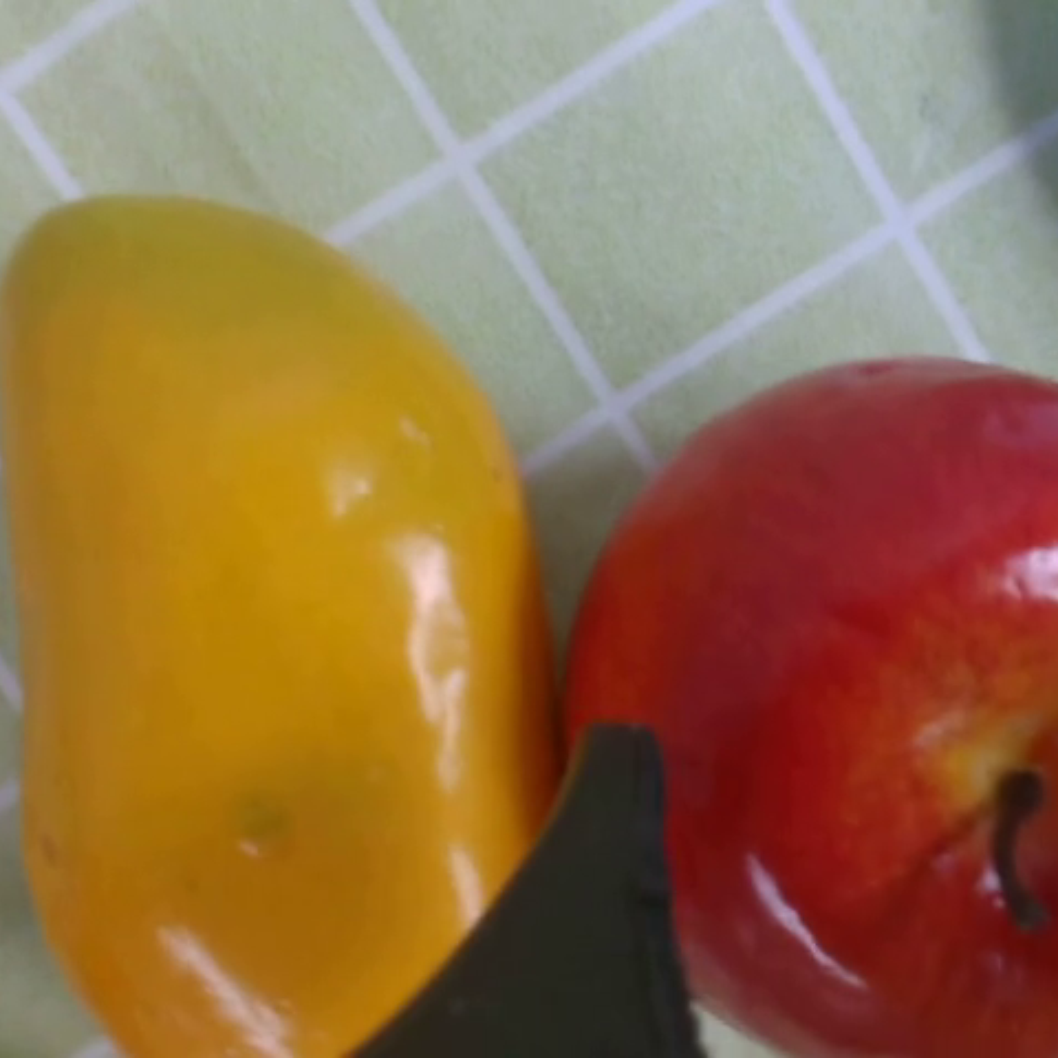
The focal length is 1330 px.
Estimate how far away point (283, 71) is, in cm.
18.4
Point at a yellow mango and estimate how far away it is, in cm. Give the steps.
Location: (243, 618)
Edges: (23, 638), (542, 610)
Span in pixels = √((542 - 23)² + (638 - 610)²) = 520 px
Actual span ≈ 5.9 cm
Depth = focal length × actual span / span in pixels = 1330 × 5.9 / 520 = 15.1 cm
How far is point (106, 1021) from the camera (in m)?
0.15
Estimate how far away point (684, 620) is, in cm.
13.9
